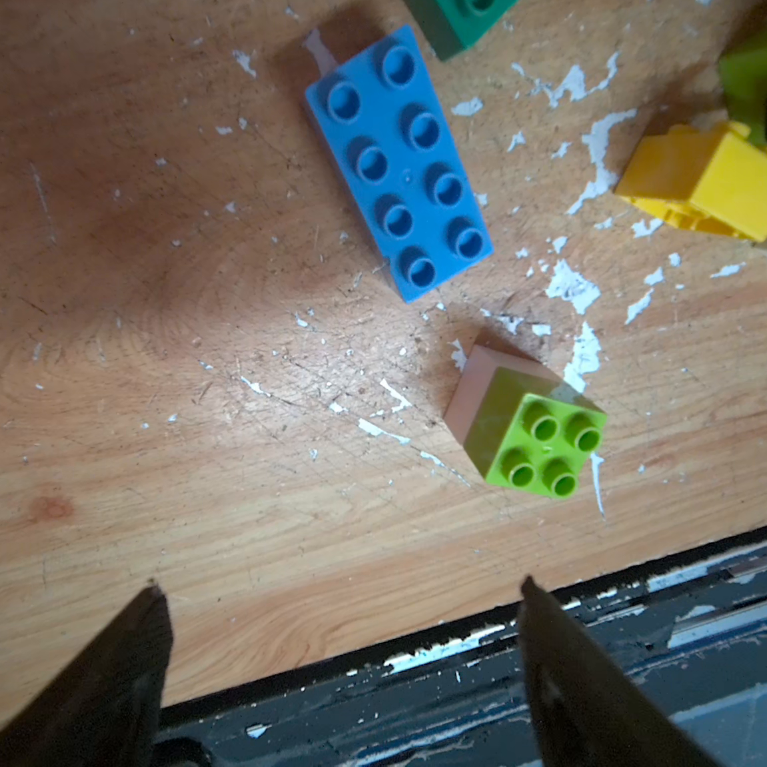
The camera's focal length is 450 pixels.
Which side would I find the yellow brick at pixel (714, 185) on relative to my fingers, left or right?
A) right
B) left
A)
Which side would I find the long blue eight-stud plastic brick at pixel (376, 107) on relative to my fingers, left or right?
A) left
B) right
B)
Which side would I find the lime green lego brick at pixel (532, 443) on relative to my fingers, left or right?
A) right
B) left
A)
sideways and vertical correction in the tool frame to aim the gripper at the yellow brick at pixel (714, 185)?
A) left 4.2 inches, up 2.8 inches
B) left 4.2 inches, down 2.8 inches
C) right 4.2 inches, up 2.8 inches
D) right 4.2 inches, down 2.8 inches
C)
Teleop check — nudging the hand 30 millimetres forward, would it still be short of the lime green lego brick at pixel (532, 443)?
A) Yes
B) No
A)
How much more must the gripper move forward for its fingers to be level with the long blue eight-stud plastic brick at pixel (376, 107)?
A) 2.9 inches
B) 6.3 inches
A)
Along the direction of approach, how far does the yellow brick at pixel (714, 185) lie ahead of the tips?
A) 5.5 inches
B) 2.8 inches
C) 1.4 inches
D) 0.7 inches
B)
